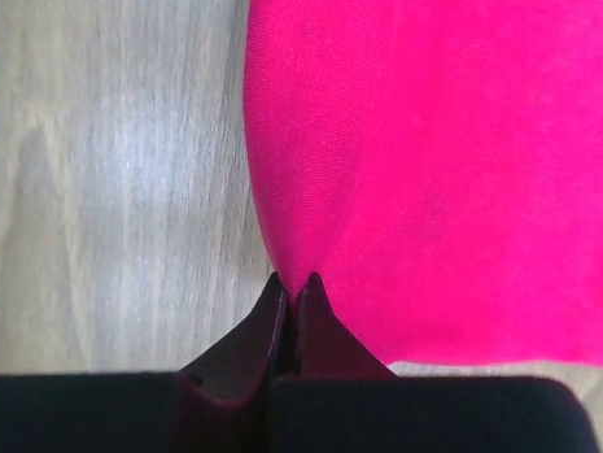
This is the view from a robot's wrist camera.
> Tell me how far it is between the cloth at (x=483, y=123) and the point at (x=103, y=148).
I'd say 5.2in.
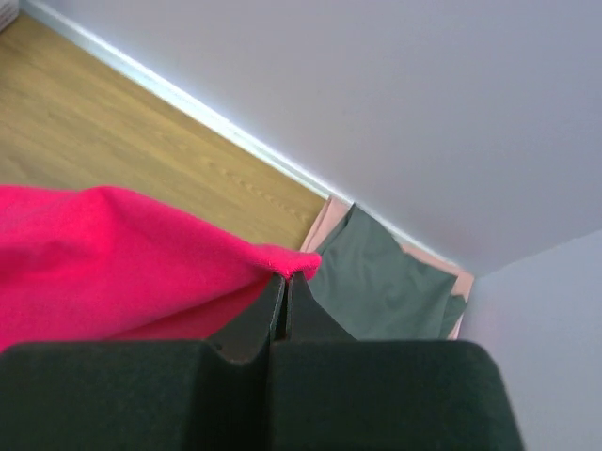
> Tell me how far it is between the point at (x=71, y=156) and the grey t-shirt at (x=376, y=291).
I'd say 20.5in.
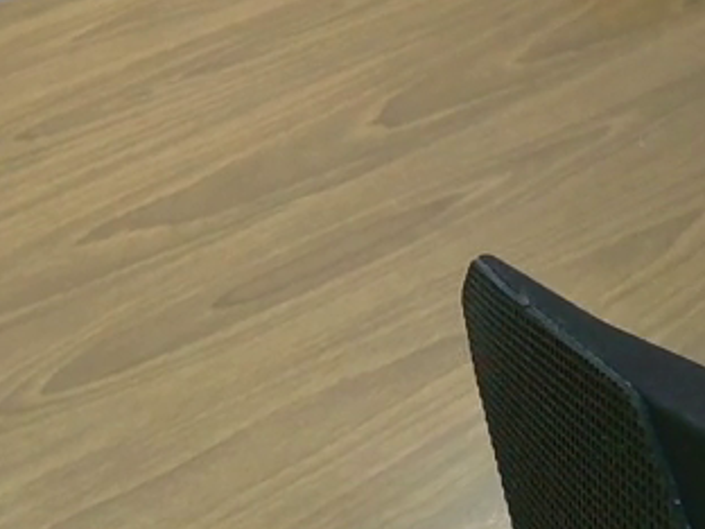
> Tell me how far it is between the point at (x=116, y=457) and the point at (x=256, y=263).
I'd say 4.9in.
